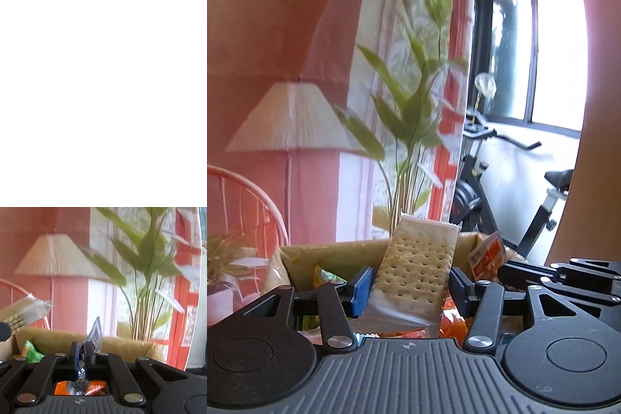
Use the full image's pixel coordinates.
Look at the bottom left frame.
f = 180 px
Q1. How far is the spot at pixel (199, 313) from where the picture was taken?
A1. 1396 mm.

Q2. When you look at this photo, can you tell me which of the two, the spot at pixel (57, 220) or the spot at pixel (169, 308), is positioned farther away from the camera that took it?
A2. The spot at pixel (169, 308).

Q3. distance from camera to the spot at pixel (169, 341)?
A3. 575 mm.

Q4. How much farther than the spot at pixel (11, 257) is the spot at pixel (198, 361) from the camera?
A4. 966 mm.

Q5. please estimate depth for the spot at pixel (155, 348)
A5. 267 mm.

